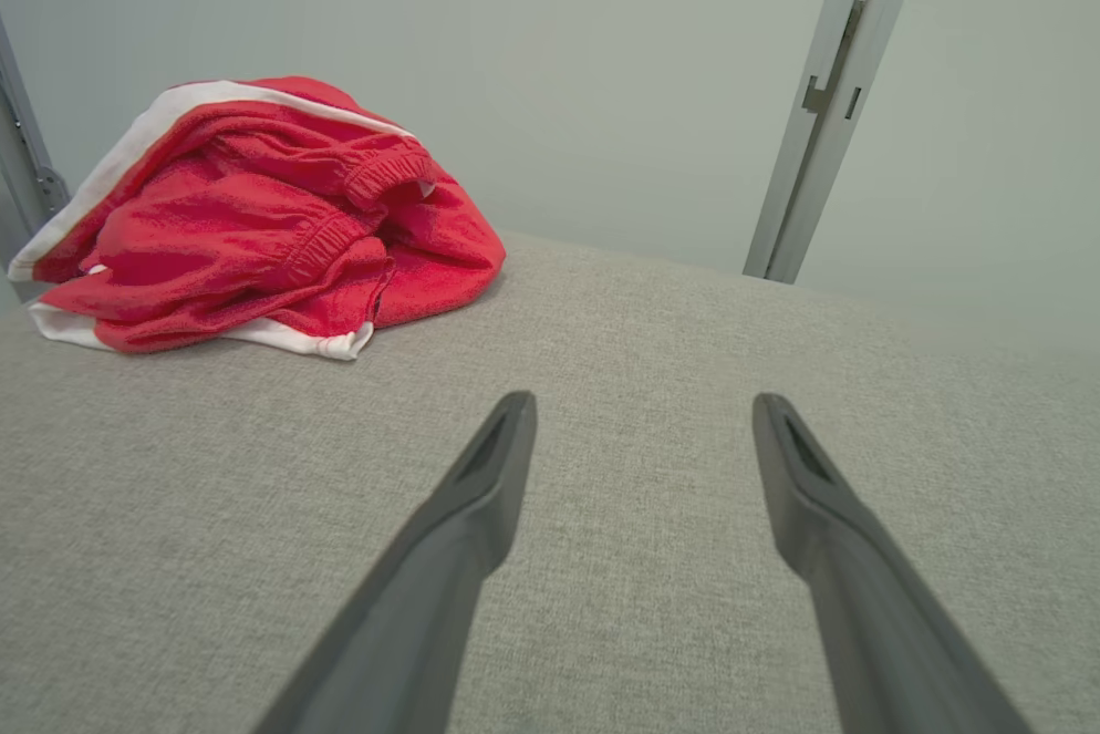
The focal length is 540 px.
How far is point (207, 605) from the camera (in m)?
0.169
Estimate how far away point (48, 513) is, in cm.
18.1
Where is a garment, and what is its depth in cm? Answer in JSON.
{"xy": [270, 225], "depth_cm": 26.4}
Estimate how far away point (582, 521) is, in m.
0.213
